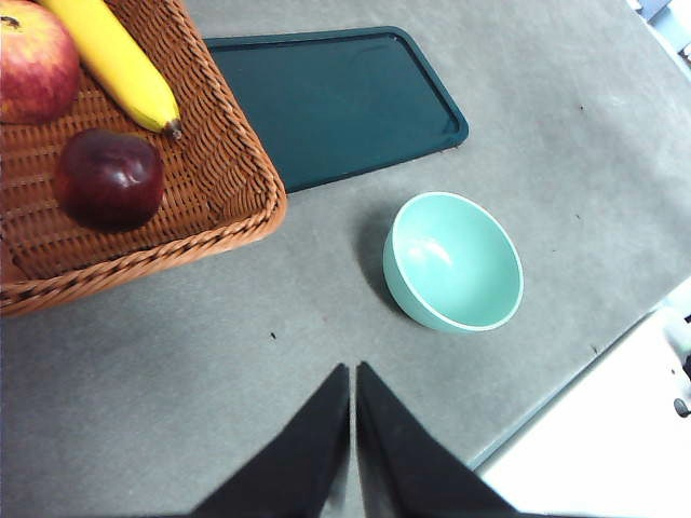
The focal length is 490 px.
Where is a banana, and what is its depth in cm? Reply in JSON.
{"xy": [117, 64], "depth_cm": 34.1}
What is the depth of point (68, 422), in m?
0.28
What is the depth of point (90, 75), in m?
0.37
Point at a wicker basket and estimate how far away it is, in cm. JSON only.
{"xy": [233, 162], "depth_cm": 35.0}
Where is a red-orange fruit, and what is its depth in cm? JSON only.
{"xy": [36, 60], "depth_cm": 29.3}
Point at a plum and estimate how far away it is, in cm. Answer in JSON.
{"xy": [108, 178], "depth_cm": 27.9}
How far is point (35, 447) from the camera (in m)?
0.27
